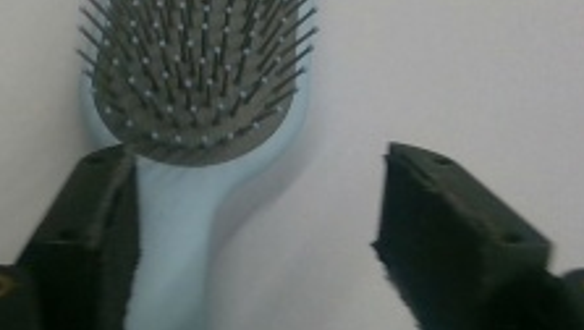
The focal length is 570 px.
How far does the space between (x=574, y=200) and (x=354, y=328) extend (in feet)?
0.27

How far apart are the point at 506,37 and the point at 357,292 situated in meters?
0.11

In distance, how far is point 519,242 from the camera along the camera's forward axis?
7.7 cm

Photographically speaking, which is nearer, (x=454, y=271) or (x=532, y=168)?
(x=454, y=271)

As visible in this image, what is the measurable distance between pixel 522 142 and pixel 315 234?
77 mm

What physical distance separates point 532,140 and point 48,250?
171 mm

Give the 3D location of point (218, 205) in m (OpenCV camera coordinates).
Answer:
(-0.021, 0.011, 0.160)

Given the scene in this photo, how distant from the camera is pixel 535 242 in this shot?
0.251 feet

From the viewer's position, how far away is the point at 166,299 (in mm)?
136

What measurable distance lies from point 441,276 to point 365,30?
0.14 meters

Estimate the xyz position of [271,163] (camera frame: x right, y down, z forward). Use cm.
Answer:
(-0.7, 0.0, 16.7)

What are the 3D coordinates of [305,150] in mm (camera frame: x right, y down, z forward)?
(4, -5, 187)

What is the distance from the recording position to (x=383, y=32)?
8.20 inches

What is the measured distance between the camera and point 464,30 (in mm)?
212

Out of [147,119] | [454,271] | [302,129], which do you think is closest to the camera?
[454,271]

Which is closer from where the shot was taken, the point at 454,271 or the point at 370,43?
the point at 454,271

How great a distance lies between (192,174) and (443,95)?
0.09 metres

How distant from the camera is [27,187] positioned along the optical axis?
0.562 ft

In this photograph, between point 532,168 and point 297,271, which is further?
point 532,168

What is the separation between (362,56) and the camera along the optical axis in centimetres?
20.4

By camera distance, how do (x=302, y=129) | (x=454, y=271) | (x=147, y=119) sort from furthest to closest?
(x=302, y=129)
(x=147, y=119)
(x=454, y=271)

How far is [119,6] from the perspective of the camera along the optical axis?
0.534 feet

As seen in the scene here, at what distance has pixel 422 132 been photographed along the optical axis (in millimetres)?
195
